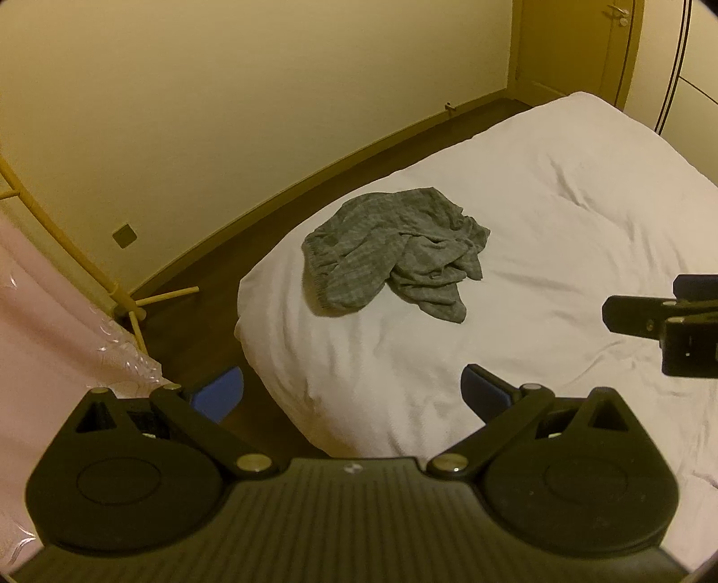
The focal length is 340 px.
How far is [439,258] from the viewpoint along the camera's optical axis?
1.916ft

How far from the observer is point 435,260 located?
22.83 inches

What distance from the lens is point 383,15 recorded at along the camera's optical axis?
4.420 feet

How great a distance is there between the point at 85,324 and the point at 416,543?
1.323 m

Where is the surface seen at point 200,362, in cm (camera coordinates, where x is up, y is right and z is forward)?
(-35.1, -76.5, 144.1)

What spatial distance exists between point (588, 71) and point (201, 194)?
2779 mm

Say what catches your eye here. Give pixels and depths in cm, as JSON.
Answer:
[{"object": "white duvet", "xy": [561, 215], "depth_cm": 64.1}]

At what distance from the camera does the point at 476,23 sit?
1642mm

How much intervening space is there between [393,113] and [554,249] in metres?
1.711

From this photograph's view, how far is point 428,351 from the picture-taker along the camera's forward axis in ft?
1.704

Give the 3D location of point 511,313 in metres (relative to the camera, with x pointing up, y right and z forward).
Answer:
(-0.043, 0.271, 0.542)

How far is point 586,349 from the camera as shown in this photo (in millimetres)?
460

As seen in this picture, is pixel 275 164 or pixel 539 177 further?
pixel 275 164

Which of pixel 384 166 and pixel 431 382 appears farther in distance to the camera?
pixel 384 166

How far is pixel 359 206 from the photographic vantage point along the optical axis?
665mm

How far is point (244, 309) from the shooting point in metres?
0.761

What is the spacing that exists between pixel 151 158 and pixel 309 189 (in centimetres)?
101.0

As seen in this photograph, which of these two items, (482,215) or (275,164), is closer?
(482,215)
